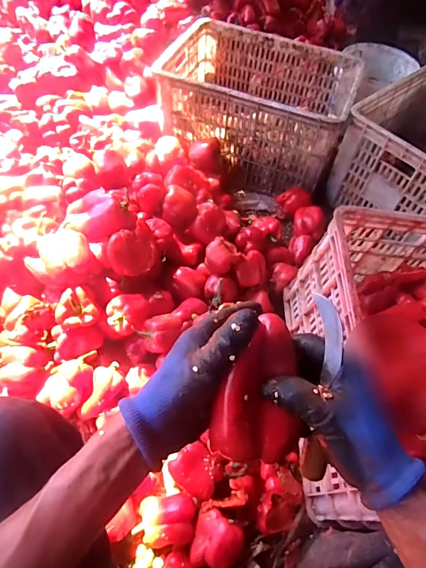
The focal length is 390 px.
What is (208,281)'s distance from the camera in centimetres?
87.6

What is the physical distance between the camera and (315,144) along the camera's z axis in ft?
3.382

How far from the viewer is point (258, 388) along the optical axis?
13.29 inches

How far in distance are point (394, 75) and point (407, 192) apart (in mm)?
622

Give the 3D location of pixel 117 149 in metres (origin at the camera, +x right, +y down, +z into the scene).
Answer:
(-0.254, -0.359, 1.032)

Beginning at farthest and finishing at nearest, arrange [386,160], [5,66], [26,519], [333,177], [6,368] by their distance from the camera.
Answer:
[5,66]
[333,177]
[386,160]
[6,368]
[26,519]

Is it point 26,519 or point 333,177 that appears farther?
point 333,177

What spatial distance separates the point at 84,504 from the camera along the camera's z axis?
29.5cm

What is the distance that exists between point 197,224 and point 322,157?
1.383 ft

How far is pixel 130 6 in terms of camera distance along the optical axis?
1404 millimetres

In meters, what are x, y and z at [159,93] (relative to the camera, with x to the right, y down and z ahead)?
(-0.153, -0.548, 1.115)

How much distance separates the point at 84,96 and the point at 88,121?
17.1cm

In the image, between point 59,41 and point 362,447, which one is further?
point 59,41

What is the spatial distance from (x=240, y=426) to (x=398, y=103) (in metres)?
1.175

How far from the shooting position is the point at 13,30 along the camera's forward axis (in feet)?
5.022

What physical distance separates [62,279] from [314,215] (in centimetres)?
66.6

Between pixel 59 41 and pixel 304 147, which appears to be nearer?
pixel 304 147

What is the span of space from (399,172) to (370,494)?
0.863 meters

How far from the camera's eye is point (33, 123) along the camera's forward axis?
4.050ft

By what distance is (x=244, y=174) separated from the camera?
119.5 cm

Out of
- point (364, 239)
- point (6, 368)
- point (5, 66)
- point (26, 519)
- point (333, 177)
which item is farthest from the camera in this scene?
point (5, 66)

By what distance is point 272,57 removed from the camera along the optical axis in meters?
1.250

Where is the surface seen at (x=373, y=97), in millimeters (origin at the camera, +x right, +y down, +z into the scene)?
(430, -501, 1039)
